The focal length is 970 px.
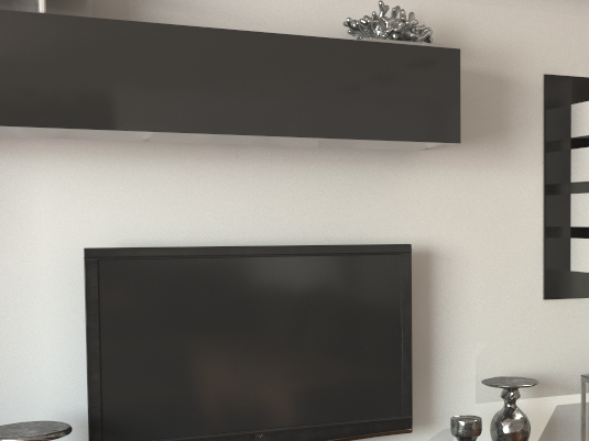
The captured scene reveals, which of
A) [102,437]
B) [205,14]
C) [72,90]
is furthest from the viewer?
[205,14]

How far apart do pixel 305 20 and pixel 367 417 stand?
1.43 meters

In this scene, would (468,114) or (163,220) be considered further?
(468,114)

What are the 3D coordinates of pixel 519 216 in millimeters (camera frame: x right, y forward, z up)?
(880, 3763, 22)

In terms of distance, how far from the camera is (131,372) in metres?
3.25

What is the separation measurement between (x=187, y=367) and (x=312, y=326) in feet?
1.43

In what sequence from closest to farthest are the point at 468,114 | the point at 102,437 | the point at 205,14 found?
the point at 102,437 → the point at 205,14 → the point at 468,114

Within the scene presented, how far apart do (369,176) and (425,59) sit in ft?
1.77

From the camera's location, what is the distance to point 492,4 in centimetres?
373

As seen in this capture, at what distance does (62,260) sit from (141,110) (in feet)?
2.06

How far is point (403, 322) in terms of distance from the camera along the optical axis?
348 centimetres

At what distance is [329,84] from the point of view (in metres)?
3.16

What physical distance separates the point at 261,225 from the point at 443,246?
0.70 metres

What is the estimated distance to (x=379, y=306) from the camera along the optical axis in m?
3.46

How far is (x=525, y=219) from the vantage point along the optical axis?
3.77 metres

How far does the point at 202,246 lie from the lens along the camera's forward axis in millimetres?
3304

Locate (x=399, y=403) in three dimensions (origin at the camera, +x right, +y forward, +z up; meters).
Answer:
(0.37, 3.48, -0.66)

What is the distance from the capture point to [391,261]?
3476 mm

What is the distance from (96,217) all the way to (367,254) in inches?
35.4

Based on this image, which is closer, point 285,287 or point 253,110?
point 253,110

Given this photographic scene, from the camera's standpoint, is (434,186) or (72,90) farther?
(434,186)

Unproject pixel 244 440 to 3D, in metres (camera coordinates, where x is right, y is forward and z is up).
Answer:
(-0.17, 3.34, -0.75)

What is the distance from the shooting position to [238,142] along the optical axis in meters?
3.37
